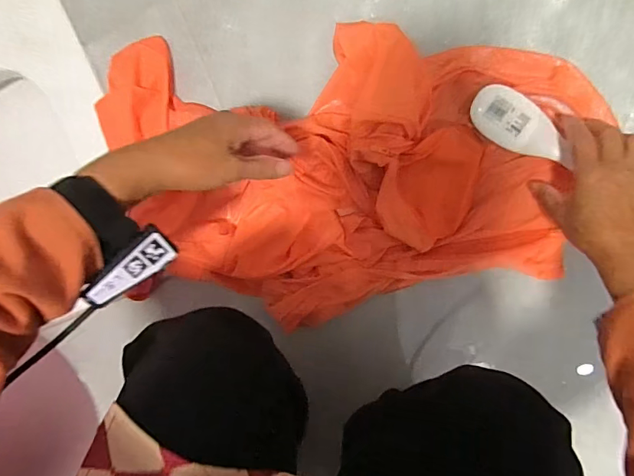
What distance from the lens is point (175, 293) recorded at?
24.55 inches

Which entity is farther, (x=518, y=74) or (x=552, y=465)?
(x=518, y=74)

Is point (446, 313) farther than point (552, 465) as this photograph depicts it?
Yes

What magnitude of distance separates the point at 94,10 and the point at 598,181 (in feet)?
1.91

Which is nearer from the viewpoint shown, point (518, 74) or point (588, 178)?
point (588, 178)

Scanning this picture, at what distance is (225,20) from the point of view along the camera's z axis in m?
0.52

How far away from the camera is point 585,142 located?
413 mm

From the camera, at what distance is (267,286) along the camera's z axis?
0.55m

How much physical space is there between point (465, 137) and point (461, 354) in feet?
0.84

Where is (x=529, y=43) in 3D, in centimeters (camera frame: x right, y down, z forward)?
(22.1, -20.1, 47.4)

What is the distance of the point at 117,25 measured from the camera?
0.55 m

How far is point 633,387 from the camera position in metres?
0.31

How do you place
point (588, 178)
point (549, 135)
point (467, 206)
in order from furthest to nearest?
1. point (467, 206)
2. point (549, 135)
3. point (588, 178)

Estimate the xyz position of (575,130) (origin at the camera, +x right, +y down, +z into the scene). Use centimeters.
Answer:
(24.3, -10.0, 42.6)

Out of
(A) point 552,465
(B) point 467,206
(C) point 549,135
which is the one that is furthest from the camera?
(B) point 467,206

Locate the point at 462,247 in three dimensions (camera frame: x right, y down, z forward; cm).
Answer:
(16.5, 1.1, 50.7)

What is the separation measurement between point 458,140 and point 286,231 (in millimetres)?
217

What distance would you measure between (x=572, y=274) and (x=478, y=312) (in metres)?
0.11

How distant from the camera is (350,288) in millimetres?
534

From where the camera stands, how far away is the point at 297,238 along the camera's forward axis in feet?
1.73

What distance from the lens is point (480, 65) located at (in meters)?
0.48

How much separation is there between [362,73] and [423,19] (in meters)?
0.09

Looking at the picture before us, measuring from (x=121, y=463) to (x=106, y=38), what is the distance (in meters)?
0.50
